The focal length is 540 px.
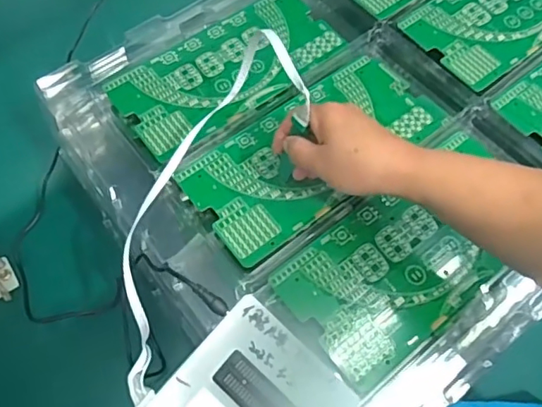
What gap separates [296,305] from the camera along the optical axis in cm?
44.4

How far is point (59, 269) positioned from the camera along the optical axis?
0.578 metres

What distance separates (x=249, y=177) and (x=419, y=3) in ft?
0.899

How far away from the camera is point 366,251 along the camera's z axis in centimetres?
46.5

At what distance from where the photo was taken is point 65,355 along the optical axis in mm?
568

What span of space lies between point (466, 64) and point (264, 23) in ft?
0.696

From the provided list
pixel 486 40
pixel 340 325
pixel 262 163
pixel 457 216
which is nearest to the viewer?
pixel 457 216

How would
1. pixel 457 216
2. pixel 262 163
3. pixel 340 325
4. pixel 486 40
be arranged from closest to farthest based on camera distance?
1. pixel 457 216
2. pixel 340 325
3. pixel 262 163
4. pixel 486 40

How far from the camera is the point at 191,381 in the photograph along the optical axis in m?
0.361

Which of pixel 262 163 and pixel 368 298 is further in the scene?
pixel 262 163

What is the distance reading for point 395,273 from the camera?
460mm

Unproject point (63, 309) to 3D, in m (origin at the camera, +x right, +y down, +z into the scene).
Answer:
(-0.217, 0.110, 0.570)

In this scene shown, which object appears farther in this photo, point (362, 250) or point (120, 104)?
point (120, 104)

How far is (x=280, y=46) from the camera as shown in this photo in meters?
0.405

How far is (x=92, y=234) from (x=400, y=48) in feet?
1.262

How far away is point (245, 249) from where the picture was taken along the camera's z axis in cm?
46.6

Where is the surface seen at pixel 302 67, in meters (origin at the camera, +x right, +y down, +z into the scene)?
(0.032, -0.141, 0.559)

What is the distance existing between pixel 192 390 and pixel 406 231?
8.86 inches

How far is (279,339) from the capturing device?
0.381m

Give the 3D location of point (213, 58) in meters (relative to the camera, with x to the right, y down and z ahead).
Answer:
(-0.059, -0.151, 0.555)

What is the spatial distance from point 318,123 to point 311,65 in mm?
159

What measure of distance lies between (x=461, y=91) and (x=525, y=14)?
13.1cm

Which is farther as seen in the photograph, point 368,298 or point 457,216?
point 368,298
